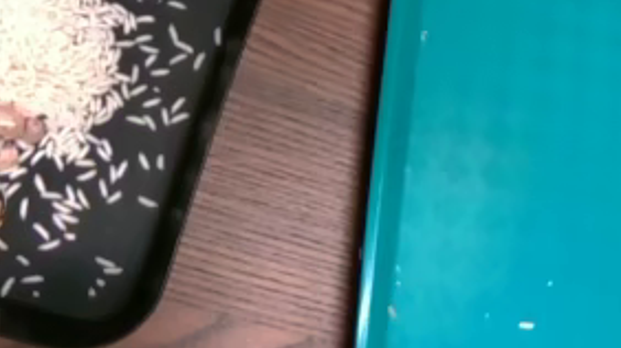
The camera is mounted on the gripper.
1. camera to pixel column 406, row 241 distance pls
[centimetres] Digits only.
27.6
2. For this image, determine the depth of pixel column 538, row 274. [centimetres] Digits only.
28.3
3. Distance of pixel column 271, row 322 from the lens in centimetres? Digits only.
26.1
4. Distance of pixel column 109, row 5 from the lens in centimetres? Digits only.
26.9
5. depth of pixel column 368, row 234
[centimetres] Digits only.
26.4
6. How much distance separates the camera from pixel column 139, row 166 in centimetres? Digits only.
26.0
